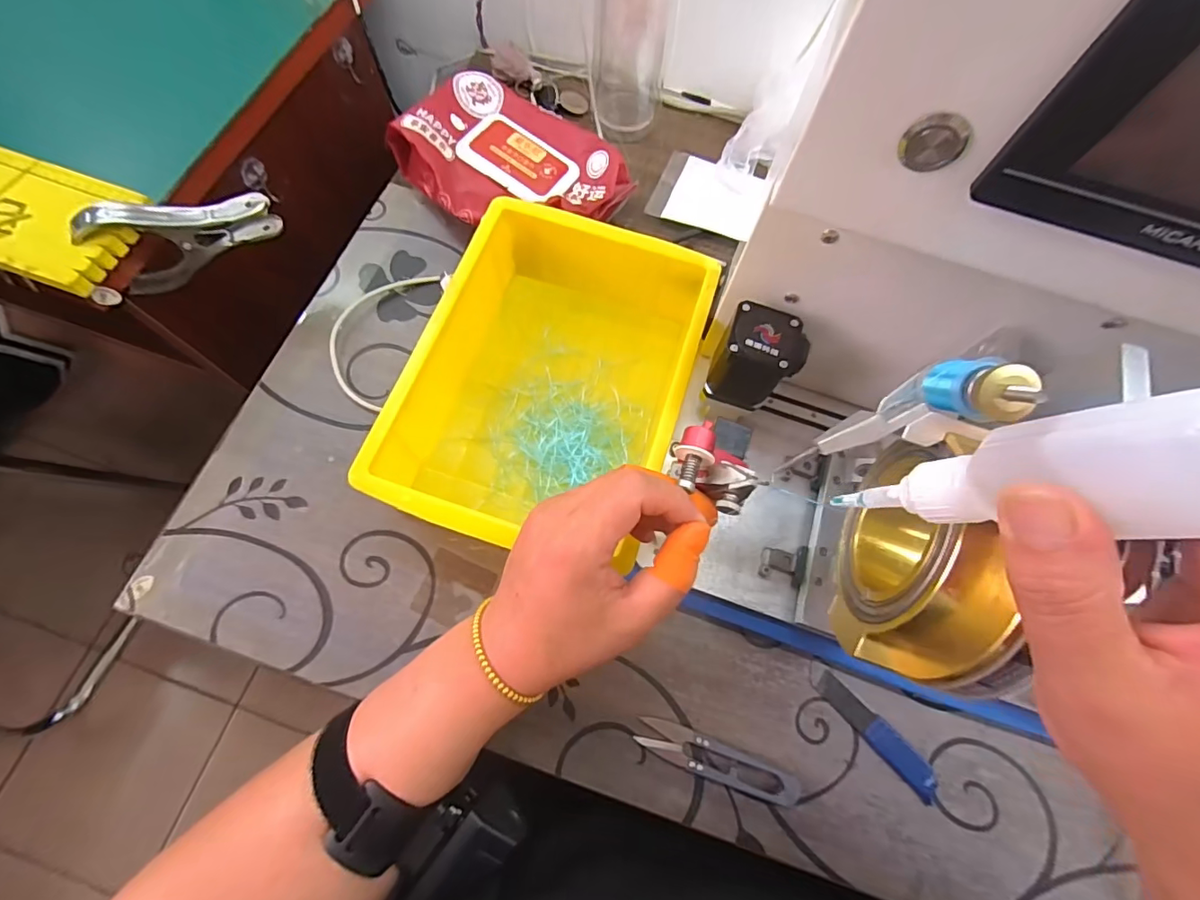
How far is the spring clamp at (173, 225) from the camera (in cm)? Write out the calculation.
Edge pixels: (72, 240), (284, 224)
Actual size ≈ 15.4 cm
Apparent size = √((284 - 72)² + (240 - 224)²) = 213 px
Focal length ≈ 510 px
Depth = focal length · actual size / apparent size = 510 · 15.4 / 213 = 36.9 cm
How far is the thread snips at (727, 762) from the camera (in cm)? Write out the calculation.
Edge pixels: (634, 736), (796, 804)
Actual size ≈ 11.1 cm
Apparent size = √((796 - 634)² + (804 - 736)²) = 176 px
Depth = focal length · actual size / apparent size = 510 · 11.1 / 176 = 32.2 cm
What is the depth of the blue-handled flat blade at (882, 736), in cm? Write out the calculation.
Edge pixels: (813, 673), (937, 800)
Actual size ≈ 11.8 cm
Apparent size = √((937 - 813)² + (800 - 673)²) = 177 px
Depth = focal length · actual size / apparent size = 510 · 11.8 / 177 = 34.0 cm
